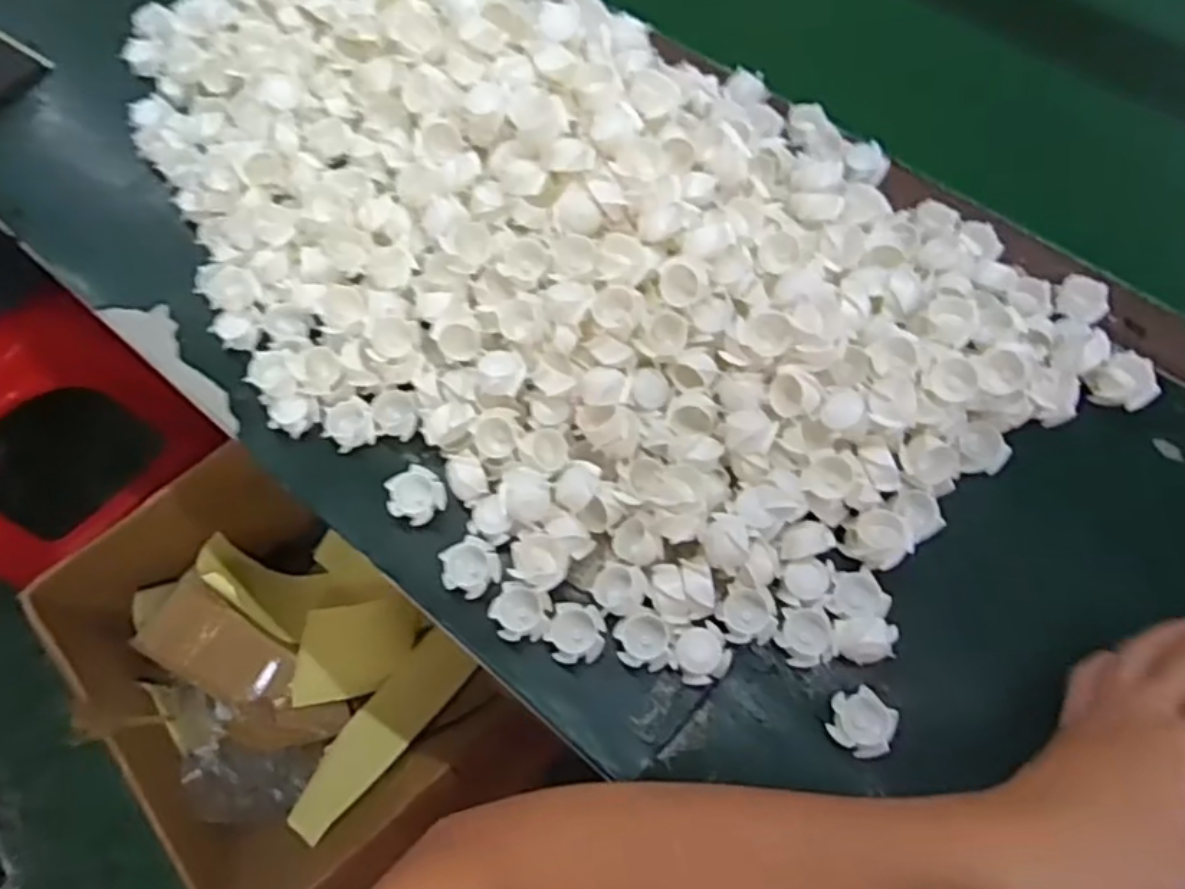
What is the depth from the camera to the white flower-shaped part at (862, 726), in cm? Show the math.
Edges: (825, 723), (899, 723)
Actual span parallel to the image plane ≈ 3.7 cm
Span in pixels = 899 − 825 = 74 px
Focal length ≈ 820 px
Distance from the camera = focal length × actual span ÷ span in pixels = 820 × 3.7 ÷ 74 = 41.0 cm
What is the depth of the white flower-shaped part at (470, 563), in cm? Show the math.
Edges: (443, 585), (496, 551)
Actual span parallel to the image plane ≈ 3.6 cm
Span in pixels = √((496 − 443)² + (585 − 551)²) = 63 px
Distance from the camera = focal length × actual span ÷ span in pixels = 820 × 3.6 ÷ 63 = 46.9 cm
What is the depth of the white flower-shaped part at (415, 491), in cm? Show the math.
Edges: (387, 495), (447, 495)
Actual span parallel to the image plane ≈ 3.6 cm
Span in pixels = 447 − 387 = 60 px
Distance from the camera = focal length × actual span ÷ span in pixels = 820 × 3.6 ÷ 60 = 49.2 cm
